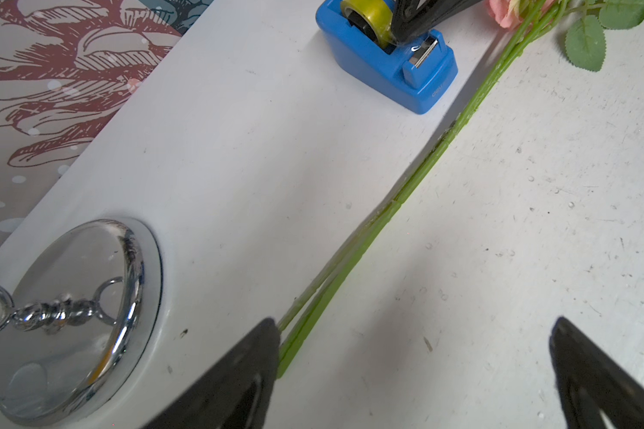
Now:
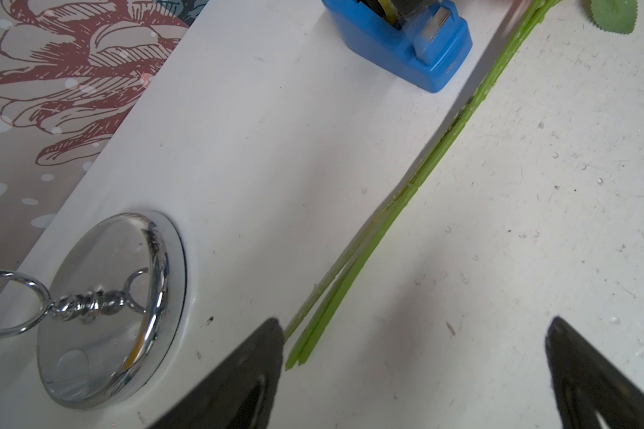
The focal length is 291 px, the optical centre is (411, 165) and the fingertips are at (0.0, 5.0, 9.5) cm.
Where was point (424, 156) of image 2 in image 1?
[409, 174]
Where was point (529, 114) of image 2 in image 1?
[508, 139]
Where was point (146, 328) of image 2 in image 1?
[114, 340]
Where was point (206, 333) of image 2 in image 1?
[179, 346]
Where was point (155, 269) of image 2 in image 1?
[130, 278]
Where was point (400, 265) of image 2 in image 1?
[381, 280]
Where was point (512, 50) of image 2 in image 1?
[493, 79]
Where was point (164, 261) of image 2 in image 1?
[139, 270]
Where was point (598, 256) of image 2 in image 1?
[569, 276]
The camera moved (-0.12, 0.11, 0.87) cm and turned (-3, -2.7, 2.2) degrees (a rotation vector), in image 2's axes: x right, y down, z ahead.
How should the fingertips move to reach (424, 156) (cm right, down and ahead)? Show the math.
Match in image 1: (409, 174)
Lens distortion: small
Without the rotation = (409, 174) rotated by (3, 2.7, -2.2) degrees = (423, 159)
Parallax in y = 159 - 156 = 3 px, too small to triangulate
Depth by eye ~ 21.7 cm
Right of the camera = (x - centre x) * depth / focal length = (424 - 411) * 21.7 / 291 = 1.0 cm
Down from the camera = (y - centre y) * depth / focal length = (156 - 165) * 21.7 / 291 = -0.7 cm
From the fingertips = (right, down, depth) - fingertips = (1.0, -0.7, 21.7) - (0.0, 5.0, 9.5) = (1.0, -5.7, 12.2) cm
Between the fingers? no
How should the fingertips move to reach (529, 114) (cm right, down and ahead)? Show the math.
Match in image 1: (508, 139)
Lens distortion: small
Without the rotation = (508, 139) rotated by (3, 2.7, -2.2) degrees = (523, 119)
Parallax in x = 523 - 529 = -6 px, too small to triangulate
Depth by eye ~ 20.4 cm
Right of the camera ~ 8.3 cm
Down from the camera ~ -3.3 cm
From the fingertips = (right, down, depth) - fingertips = (8.3, -3.3, 20.4) - (0.0, 5.0, 9.5) = (8.3, -8.3, 10.9) cm
Between the fingers? no
